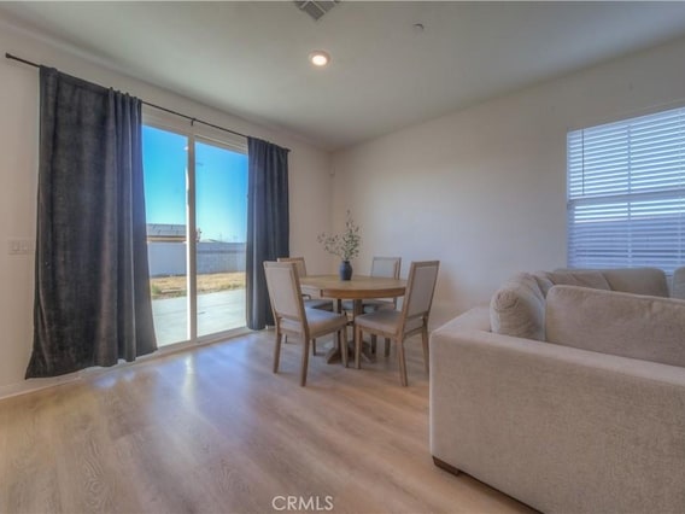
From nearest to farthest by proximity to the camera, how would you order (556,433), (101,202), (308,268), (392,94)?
(556,433) < (101,202) < (392,94) < (308,268)

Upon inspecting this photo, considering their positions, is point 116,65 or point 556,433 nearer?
point 556,433

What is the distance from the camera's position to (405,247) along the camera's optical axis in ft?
12.3

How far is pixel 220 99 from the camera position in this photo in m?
2.98

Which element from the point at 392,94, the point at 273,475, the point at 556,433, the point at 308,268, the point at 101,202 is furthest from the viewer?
the point at 308,268

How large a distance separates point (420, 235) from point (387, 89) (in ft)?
5.51

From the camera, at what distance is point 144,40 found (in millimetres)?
2134

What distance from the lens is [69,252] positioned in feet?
7.18

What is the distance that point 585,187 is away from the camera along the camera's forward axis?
254 centimetres

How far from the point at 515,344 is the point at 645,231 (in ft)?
7.17

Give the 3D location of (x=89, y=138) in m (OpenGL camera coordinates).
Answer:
(-1.99, 0.93, -2.28)

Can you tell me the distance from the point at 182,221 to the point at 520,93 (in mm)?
3633

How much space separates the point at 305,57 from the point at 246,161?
1574 mm

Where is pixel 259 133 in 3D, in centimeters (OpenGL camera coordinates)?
(-104, 155, -361)

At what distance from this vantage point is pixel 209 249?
323 cm

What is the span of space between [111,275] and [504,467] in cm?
286

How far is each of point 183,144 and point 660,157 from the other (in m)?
4.25

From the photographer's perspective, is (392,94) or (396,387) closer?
(396,387)

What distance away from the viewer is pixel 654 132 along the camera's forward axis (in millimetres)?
2243

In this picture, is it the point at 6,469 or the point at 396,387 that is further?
the point at 396,387

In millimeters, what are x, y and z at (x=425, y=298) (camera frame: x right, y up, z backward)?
(692, -349, -2400)

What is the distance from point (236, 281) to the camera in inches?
138

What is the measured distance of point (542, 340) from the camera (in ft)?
4.16
